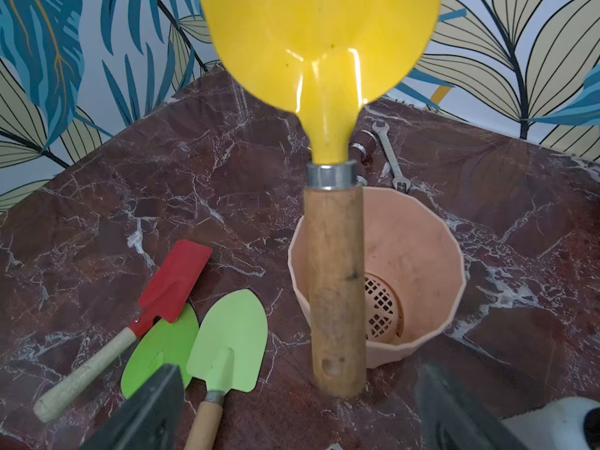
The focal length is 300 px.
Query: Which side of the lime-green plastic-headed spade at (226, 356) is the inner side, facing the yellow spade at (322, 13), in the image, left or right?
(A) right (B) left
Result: (A) right
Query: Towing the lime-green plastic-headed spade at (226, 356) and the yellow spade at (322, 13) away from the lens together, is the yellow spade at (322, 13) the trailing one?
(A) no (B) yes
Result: (B) yes
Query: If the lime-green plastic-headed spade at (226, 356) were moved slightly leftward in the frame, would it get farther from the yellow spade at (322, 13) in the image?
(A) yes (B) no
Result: (A) yes
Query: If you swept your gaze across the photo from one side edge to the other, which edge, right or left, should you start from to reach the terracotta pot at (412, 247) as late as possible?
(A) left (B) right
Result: (A) left
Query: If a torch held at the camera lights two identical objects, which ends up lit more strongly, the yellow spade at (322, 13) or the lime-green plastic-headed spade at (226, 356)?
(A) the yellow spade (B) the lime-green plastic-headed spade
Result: (A) the yellow spade
